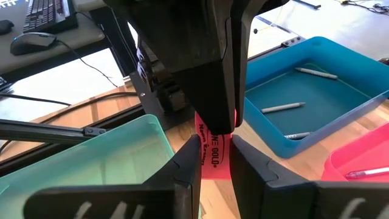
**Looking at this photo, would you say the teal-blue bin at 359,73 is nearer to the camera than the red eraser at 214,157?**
Nope

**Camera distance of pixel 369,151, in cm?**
31.3 centimeters.

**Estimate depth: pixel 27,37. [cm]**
The camera is 53.0 centimeters from pixel 27,37.

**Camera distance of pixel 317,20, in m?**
2.350 meters from the camera.

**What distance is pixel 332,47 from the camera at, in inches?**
I'd say 16.5 inches.

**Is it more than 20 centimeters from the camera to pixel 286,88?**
Yep

